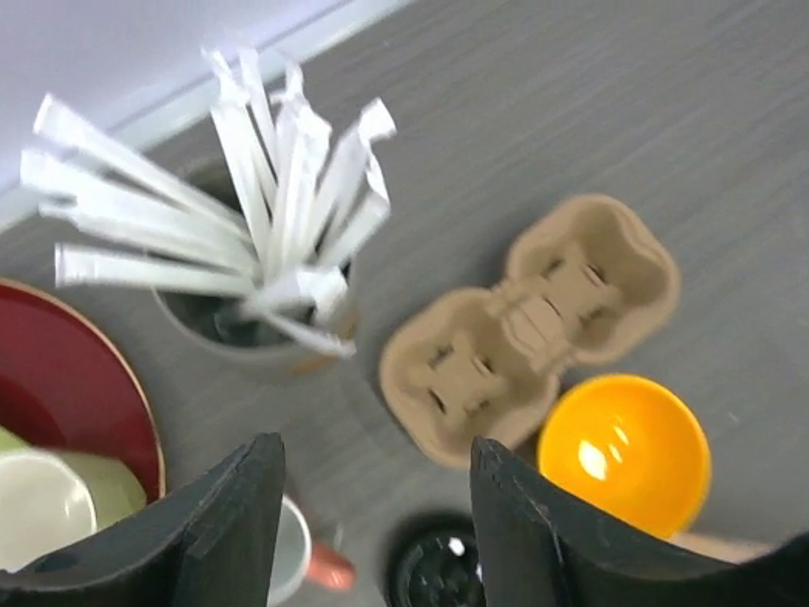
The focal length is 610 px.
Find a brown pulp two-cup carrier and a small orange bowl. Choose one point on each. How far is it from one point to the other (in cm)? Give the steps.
Brown pulp two-cup carrier: at (534, 332), depth ≈ 39.8 cm
Small orange bowl: at (622, 451), depth ≈ 42.0 cm
Gap across the image ≈ 10.5 cm
Depth gap = 42.0 - 39.8 = 2.2 cm
Total distance = √(gap across the image² + depth gap²) = √(10.5² + 2.2²) = 10.7 cm
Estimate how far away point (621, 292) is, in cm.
44.2
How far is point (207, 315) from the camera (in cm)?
32.7
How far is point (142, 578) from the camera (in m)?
0.07
